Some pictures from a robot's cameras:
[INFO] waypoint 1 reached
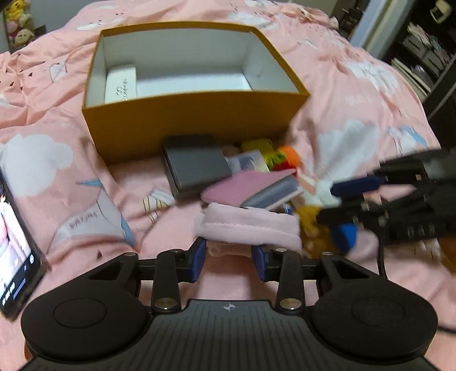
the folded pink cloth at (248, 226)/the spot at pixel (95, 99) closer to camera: The folded pink cloth at (248, 226).
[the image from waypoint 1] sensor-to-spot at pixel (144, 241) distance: 23.3 cm.
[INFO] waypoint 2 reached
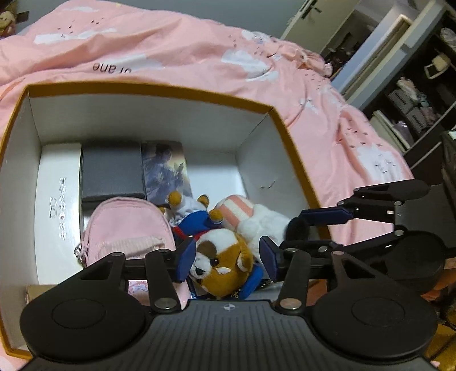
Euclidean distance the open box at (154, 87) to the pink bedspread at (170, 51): 28.7 cm.
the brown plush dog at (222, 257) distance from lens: 18.7 cm.
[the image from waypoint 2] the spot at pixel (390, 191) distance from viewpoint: 16.1 cm.
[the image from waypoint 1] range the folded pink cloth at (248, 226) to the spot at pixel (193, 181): 11.2 cm.
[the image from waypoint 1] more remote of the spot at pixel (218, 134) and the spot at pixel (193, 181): The spot at pixel (218, 134).
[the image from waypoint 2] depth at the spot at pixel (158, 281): 7.3 cm.
